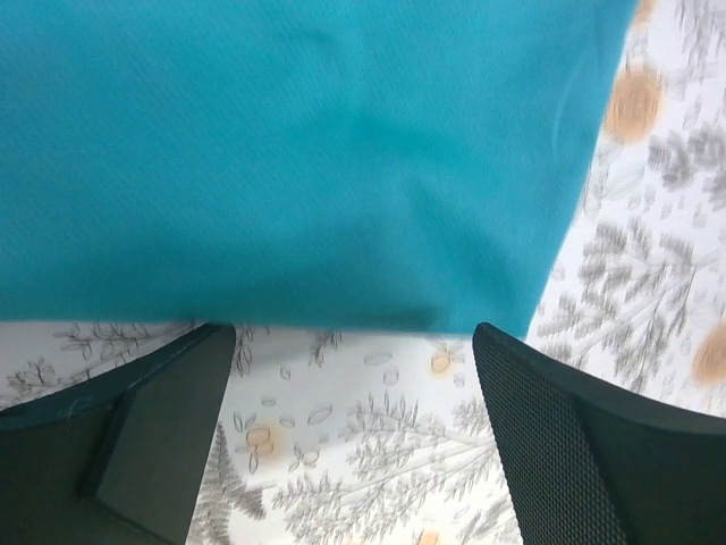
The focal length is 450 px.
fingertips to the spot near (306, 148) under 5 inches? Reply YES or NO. YES
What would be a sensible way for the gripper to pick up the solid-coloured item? Pinch a fold near its edge.
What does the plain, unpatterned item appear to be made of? It appears to be made of soft woven or knitted fabric.
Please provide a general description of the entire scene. A teal piece of cloth lies flat on a white surface printed with grey leaves, sprigs and pale orange spots. Two dark, textured gripper fingers extend into view from the lower left and lower right, near the edge of the cloth.
